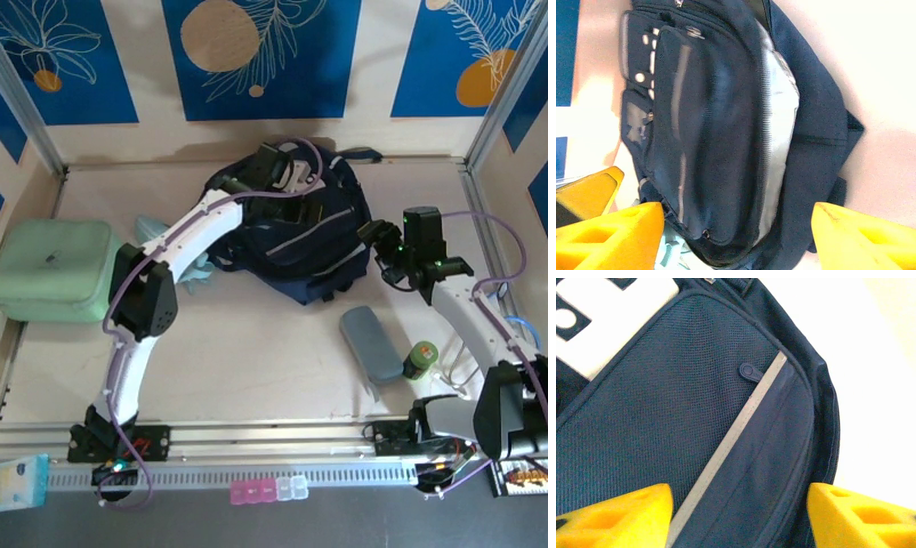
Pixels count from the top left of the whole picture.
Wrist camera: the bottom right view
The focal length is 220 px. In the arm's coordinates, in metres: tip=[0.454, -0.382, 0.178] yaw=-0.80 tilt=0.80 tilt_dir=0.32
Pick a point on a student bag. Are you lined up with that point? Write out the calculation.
Student bag: at (669, 424)
Where the gripper would land if it went straight down: (698, 484)
Offset right in the picture ≈ -0.023 m
Offset up in the picture ≈ 0.044 m
Picture right, in the arm's axes = (cos(yaw), sin(yaw)) = (cos(-0.80), sin(-0.80)) = (0.697, -0.717)
Picture up, in the arm's axes = (-sin(yaw), cos(yaw)) = (0.717, 0.697)
Move = offset right · picture right + offset up · picture up = -0.023 · (0.697, -0.717) + 0.044 · (0.717, 0.697) = (0.016, 0.047) m
Target = tip + move = (0.454, -0.382) + (0.016, 0.047) = (0.470, -0.335) m
Distance to move = √(0.016² + 0.047²) = 0.050 m
Lined up (within 0.02 m)? 0.050 ≥ 0.02, so no
